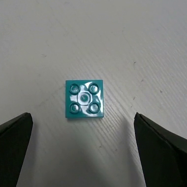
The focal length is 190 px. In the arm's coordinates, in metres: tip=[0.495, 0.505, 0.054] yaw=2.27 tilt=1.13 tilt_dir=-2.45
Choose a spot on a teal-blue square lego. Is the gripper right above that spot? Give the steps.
Teal-blue square lego: at (84, 99)
Going straight down, the gripper lands at: (82, 119)
Offset right in the picture ≈ 0.002 m
Offset up in the picture ≈ 0.017 m
Picture right, in the arm's axes = (cos(yaw), sin(yaw)) = (cos(2.27), sin(2.27)) = (-0.644, 0.765)
Picture up, in the arm's axes = (-sin(yaw), cos(yaw)) = (-0.765, -0.644)
Move = offset right × picture right + offset up × picture up = 0.002 × (-0.644, 0.765) + 0.017 × (-0.765, -0.644) = (-0.014, -0.009) m
New position = tip + move = (0.495, 0.505) + (-0.014, -0.009) = (0.481, 0.496) m
Length of the move = √((-0.014)² + (-0.009)²) = 0.017 m
Lined up (within 0.02 m)? 0.017 < 0.02, so yes
